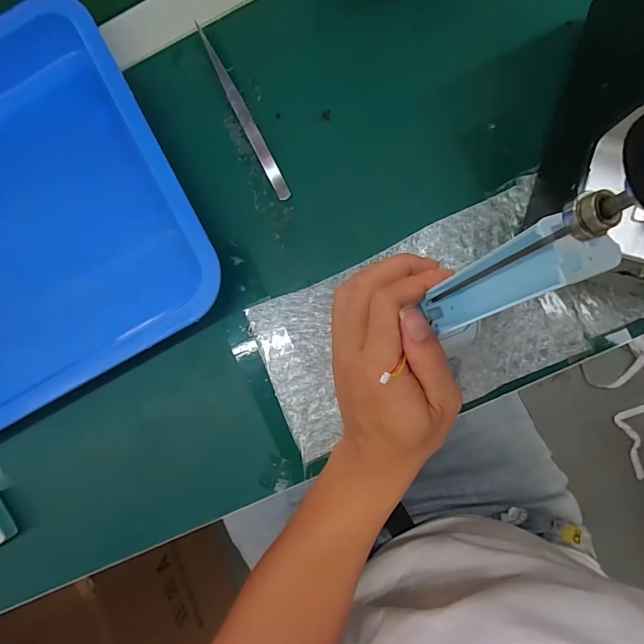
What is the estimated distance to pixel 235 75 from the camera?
0.313m

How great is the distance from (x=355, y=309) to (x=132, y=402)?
0.209 m

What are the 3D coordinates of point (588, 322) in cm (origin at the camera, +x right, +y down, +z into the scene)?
(18.6, 0.0, 28.9)

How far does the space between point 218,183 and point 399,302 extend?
0.183m

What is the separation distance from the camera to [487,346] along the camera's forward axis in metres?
0.289

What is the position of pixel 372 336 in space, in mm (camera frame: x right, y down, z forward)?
(28, 8, 224)

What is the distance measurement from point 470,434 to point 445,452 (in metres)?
0.032

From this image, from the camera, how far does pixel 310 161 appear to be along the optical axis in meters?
0.309

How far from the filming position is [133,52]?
0.377 metres

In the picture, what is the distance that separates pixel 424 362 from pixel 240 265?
0.163m

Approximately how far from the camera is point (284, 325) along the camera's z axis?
1.012 feet

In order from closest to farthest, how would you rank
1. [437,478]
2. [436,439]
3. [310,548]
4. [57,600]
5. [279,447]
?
[436,439] < [310,548] < [279,447] < [437,478] < [57,600]

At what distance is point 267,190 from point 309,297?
0.088m

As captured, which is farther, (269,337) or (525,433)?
(525,433)

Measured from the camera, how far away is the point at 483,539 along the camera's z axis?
33.4cm

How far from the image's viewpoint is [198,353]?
318 mm

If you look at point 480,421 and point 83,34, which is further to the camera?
point 480,421

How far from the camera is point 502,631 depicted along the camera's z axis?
23.5cm

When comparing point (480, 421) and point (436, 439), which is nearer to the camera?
point (436, 439)

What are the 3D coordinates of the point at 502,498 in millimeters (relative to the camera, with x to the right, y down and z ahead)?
(181, 177, 414)

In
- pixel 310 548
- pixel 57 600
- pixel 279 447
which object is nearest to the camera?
pixel 310 548

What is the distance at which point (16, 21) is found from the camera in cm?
29.6

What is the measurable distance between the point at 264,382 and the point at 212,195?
0.488 ft
